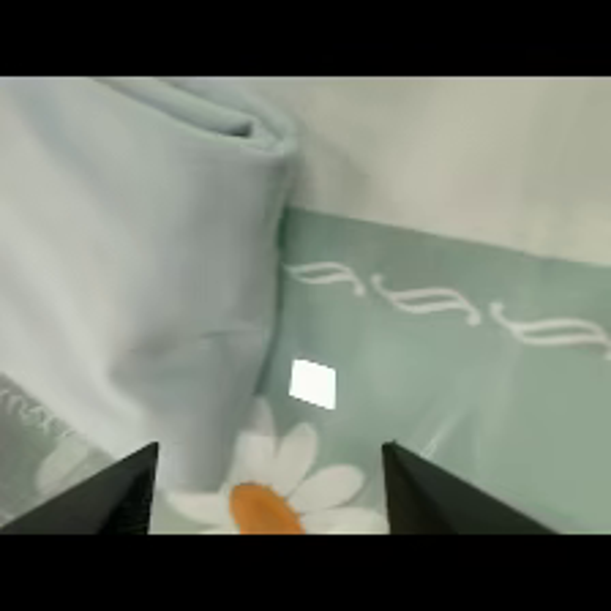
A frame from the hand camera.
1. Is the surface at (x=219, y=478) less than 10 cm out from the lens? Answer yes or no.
No.
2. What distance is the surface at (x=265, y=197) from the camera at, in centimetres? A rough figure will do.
19 cm.
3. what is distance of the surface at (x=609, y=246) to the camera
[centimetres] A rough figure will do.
14 cm.
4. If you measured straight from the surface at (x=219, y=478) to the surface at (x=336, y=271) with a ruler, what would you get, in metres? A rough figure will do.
0.12 m.
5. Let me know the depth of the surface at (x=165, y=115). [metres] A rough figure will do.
0.20 m.
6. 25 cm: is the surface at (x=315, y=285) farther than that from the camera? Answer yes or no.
No.
